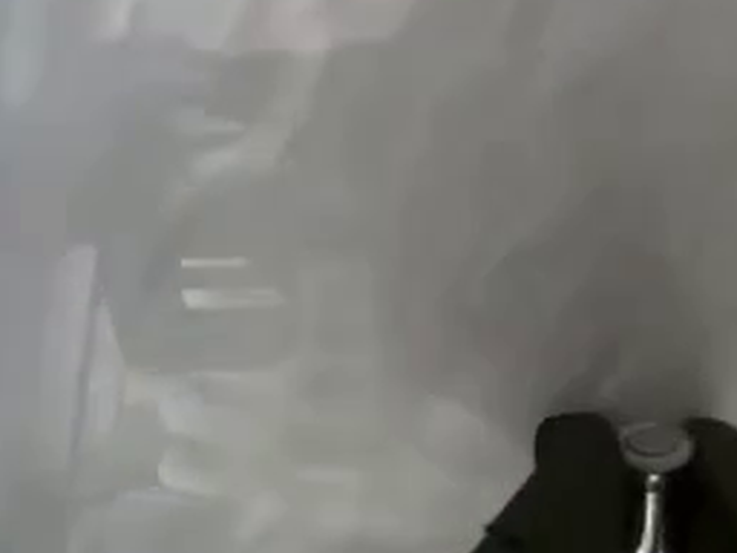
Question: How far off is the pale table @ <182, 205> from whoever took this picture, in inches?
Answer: ~3.9 in

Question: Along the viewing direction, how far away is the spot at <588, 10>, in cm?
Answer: ~8.8 cm

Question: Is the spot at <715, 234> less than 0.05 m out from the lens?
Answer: No

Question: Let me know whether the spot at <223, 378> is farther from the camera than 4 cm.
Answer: Yes

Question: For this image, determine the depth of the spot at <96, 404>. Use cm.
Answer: ~11.0 cm

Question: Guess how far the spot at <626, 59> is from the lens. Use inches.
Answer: ~3.5 in

